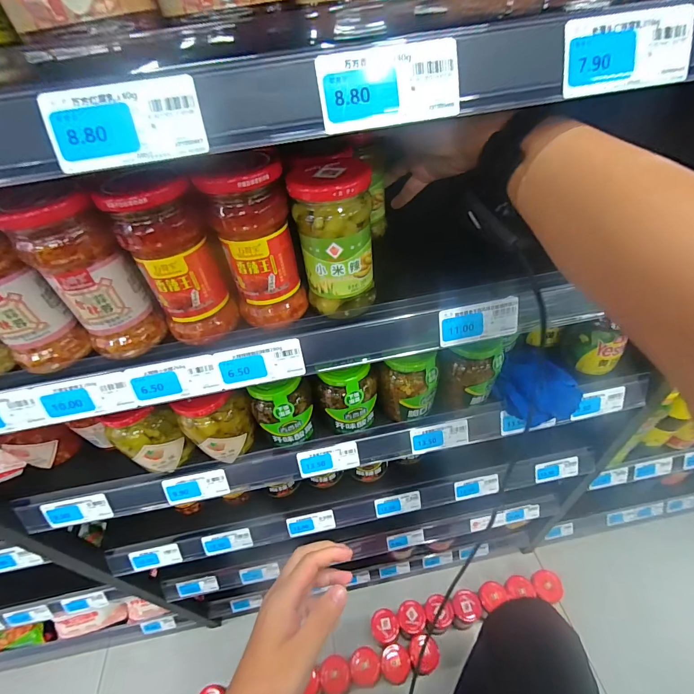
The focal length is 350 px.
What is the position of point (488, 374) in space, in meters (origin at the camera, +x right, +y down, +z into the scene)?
(0.173, 0.033, 0.432)

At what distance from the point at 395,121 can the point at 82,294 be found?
0.851ft

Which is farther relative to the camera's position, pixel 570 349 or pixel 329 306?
pixel 570 349

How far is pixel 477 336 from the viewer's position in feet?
1.165

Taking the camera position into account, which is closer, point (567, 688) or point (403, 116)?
point (403, 116)

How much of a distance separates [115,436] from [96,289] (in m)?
0.205

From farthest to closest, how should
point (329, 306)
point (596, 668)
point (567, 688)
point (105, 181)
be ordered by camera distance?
1. point (596, 668)
2. point (567, 688)
3. point (329, 306)
4. point (105, 181)

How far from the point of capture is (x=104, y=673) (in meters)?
0.923

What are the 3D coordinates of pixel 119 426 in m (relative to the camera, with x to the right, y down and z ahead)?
(-0.257, 0.090, 0.400)

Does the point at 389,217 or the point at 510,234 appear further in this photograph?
the point at 389,217

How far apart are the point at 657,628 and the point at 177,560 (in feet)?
3.264

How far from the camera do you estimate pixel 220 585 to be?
2.437 ft

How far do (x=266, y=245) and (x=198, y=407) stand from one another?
0.694 ft

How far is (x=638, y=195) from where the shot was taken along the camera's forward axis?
18.3 cm

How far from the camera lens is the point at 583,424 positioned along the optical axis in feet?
2.188

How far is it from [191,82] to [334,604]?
380 mm

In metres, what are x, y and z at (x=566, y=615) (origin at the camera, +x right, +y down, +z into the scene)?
(0.567, 0.694, 0.912)

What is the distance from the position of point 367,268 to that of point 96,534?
78.6cm

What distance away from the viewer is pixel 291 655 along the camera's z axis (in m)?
0.277

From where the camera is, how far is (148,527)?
0.611m

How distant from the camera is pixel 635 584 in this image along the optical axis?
2.613 feet

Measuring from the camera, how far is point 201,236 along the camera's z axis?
0.923 ft

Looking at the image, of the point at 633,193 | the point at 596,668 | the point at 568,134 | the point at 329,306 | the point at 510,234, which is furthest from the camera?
the point at 596,668
